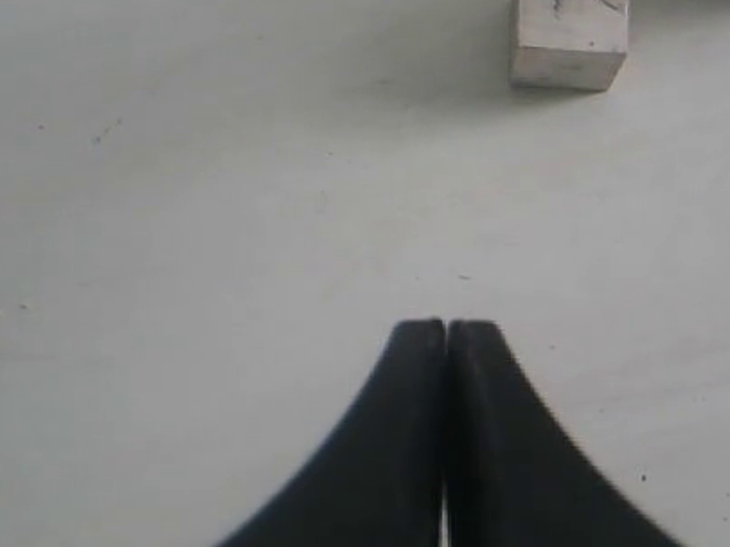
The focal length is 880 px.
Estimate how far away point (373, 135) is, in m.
0.346
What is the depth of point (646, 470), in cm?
30.7
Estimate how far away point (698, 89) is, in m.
0.351
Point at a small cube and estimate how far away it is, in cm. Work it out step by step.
Pixel: (574, 20)
Opposite edges: (513, 19), (628, 23)
Size in the image = √((628 − 513)² + (23 − 19)²) = 115 px
True size ≈ 4.1 cm
Distance from the camera = focal length × true size ÷ size in the image = 880 × 4.1 ÷ 115 = 31.4 cm
